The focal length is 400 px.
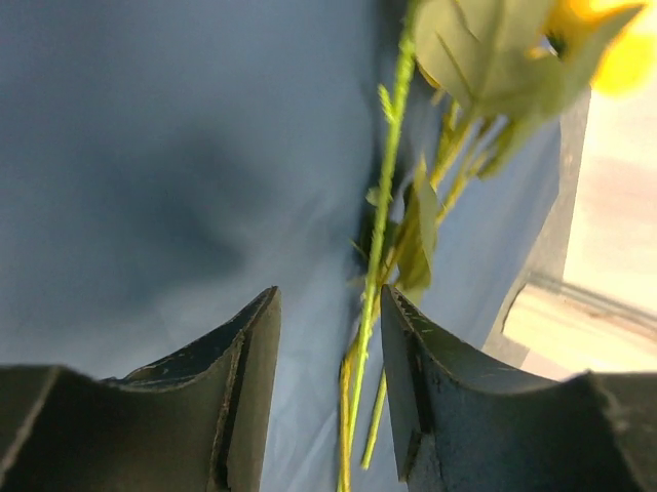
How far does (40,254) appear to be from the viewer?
0.330 ft

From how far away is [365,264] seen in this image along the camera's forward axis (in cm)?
22.0

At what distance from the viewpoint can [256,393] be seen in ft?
0.324

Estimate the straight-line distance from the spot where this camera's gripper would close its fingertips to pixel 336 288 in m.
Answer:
0.056

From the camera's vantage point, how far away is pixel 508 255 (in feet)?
1.430

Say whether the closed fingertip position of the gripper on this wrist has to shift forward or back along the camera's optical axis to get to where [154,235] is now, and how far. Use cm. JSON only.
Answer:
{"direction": "back", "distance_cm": 2.7}

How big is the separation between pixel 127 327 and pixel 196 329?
0.086 ft

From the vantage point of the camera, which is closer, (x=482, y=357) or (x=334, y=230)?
(x=482, y=357)

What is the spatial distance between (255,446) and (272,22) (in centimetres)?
12.4

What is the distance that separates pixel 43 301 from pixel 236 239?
2.39 inches

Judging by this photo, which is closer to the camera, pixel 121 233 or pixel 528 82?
pixel 121 233

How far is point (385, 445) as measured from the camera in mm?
353

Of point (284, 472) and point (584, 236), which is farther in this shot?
point (584, 236)

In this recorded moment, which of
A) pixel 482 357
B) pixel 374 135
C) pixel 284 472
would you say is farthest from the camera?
pixel 284 472

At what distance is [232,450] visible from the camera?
77 millimetres

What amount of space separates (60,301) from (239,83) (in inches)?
3.22

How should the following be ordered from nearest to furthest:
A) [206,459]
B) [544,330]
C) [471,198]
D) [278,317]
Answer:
1. [206,459]
2. [278,317]
3. [471,198]
4. [544,330]

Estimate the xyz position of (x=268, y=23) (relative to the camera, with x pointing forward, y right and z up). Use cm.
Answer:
(12.5, -2.1, 7.1)

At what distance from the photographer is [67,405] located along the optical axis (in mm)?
35

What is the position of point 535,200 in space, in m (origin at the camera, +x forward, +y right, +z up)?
(0.438, 0.220, 0.052)

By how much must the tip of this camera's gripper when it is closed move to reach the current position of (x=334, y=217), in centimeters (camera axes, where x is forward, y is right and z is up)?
(3.5, 0.2, 3.2)

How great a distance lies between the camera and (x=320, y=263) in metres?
0.189

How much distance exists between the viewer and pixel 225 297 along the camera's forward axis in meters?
0.152

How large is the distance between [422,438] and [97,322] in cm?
9.7

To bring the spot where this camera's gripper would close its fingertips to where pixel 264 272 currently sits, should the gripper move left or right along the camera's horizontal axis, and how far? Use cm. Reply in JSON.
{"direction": "left", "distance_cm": 2.7}

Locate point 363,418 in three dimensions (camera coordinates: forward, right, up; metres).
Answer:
(0.295, 0.022, -0.126)

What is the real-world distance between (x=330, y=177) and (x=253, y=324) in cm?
8.6
